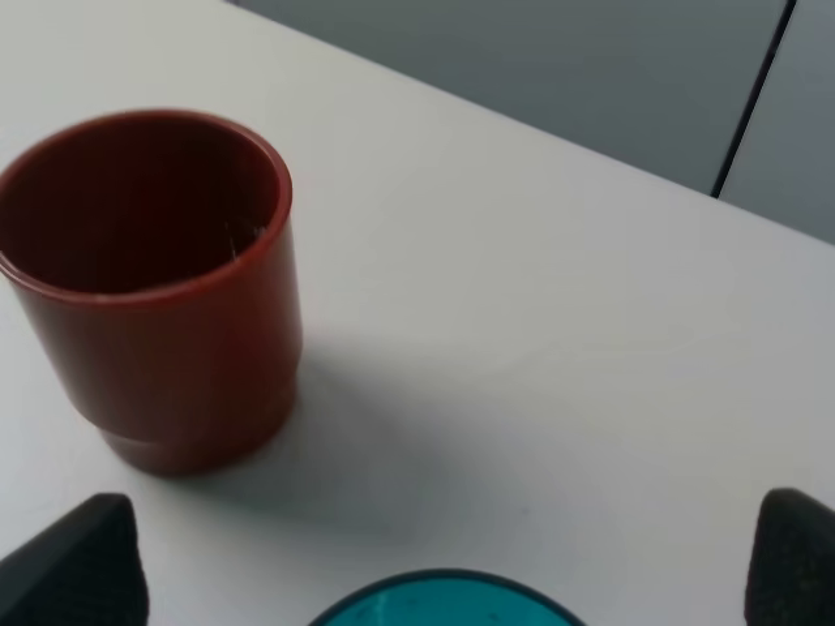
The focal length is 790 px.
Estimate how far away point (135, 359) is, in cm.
20.9
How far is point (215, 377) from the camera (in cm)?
22.3
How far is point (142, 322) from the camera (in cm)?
19.8
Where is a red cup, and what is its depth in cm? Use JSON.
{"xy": [163, 176], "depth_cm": 25.9}
